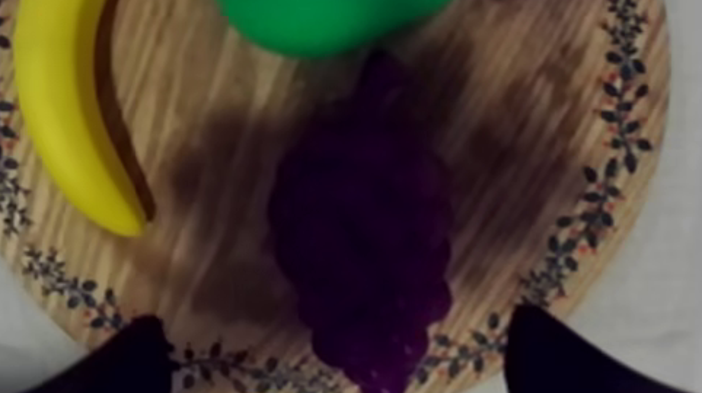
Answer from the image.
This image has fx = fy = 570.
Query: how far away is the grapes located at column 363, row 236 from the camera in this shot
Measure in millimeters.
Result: 180mm
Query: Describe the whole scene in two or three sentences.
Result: A round wooden board with a border of dark leaves and small red berries sits on a pale surface. On it are a yellow banana, a dark purple bunch of grapes and a smooth green object that is cut off by the top edge of the photo. Two dark gripper fingers reach in from the bottom corners.
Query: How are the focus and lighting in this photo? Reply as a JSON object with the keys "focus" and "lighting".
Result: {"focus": "soft and slightly blurry", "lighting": "dim, with shadows on the board"}
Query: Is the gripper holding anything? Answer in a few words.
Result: No, its fingers are open.
